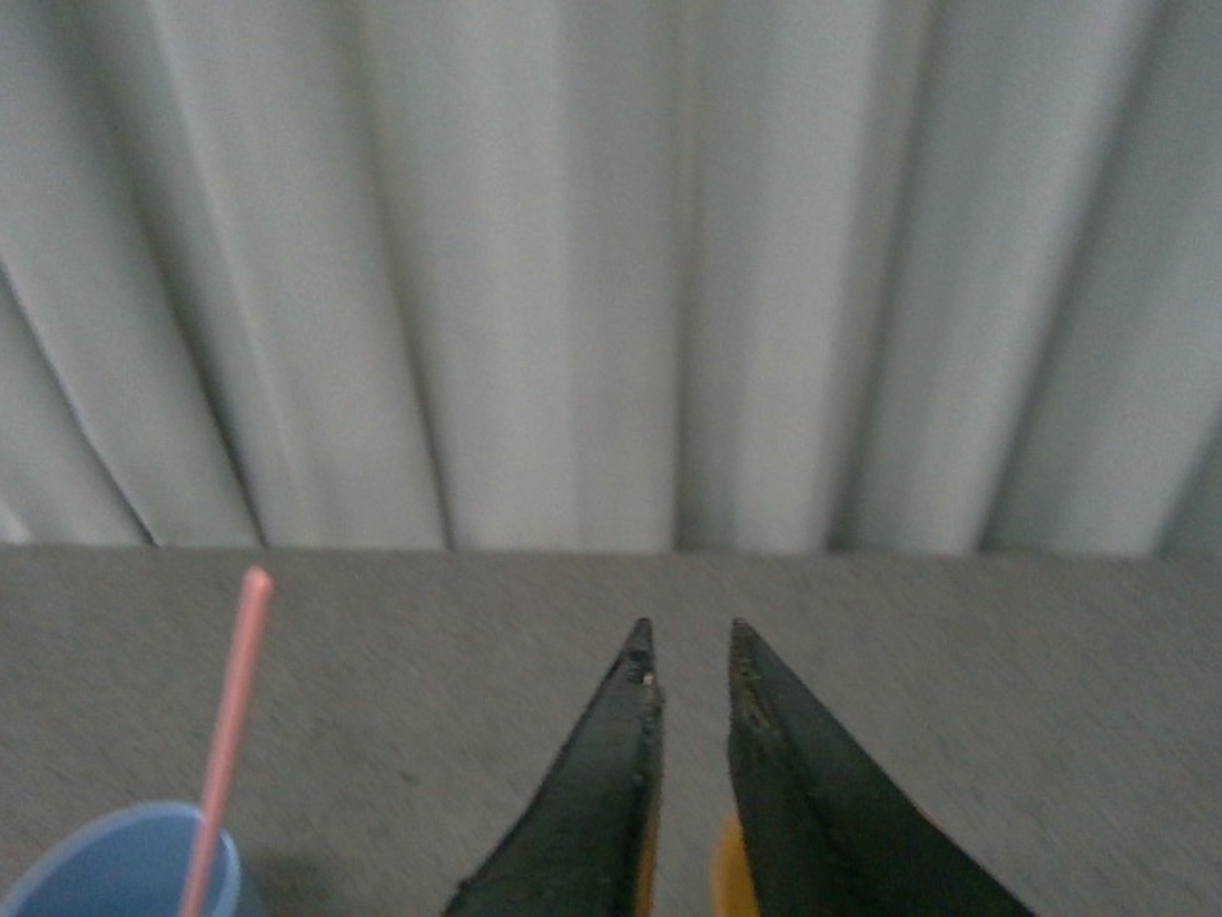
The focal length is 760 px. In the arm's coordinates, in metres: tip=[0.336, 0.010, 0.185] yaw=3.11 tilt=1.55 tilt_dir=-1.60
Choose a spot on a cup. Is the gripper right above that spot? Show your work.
Cup: at (121, 868)
Where the gripper would land: below the image
Error right in the image ≈ -0.203 m
Error up in the image ≈ 0.089 m
Image right, in the arm's axes = (cos(yaw), sin(yaw)) = (cos(3.11), sin(3.11)) = (-1.000, 0.032)
Image up, in the arm's axes = (-sin(yaw), cos(yaw)) = (-0.032, -1.000)
Move = error right × image right + error up × image up = -0.203 × (-1.000, 0.032) + 0.089 × (-0.032, -1.000) = (0.200, -0.095) m
New position = tip + move = (0.336, 0.010) + (0.200, -0.095) = (0.536, -0.085) m
Distance to move = √(0.200² + (-0.095)²) = 0.221 m
Lined up (within 0.02 m)? 0.221 ≥ 0.02, so no
